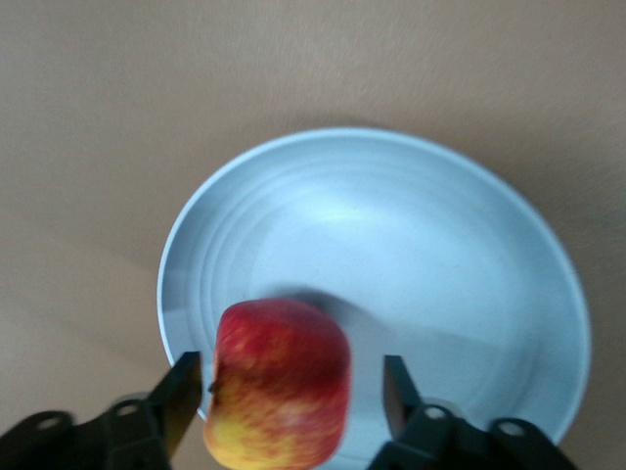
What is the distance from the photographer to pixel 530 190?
0.525 ft

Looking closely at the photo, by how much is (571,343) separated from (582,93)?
0.325 feet

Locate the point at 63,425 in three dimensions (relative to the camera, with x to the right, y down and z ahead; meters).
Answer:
(-0.068, 0.050, 0.101)

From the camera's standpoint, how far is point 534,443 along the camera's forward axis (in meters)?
0.096

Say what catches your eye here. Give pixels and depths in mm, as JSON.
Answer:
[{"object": "light blue plate", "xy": [391, 245], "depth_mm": 175}]

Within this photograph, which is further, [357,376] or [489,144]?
[357,376]

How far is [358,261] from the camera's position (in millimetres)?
182

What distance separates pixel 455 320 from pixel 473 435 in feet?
0.247

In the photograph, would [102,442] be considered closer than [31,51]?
Yes

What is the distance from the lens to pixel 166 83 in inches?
7.46

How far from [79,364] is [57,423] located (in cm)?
20.1

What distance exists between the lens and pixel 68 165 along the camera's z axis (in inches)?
8.70

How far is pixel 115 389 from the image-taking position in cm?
26.8

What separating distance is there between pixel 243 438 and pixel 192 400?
2.4 cm

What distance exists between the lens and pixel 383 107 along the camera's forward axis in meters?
0.166

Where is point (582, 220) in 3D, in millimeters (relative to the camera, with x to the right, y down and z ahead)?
(112, -8, 158)

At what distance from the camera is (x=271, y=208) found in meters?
0.183

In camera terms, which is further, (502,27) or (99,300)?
(99,300)
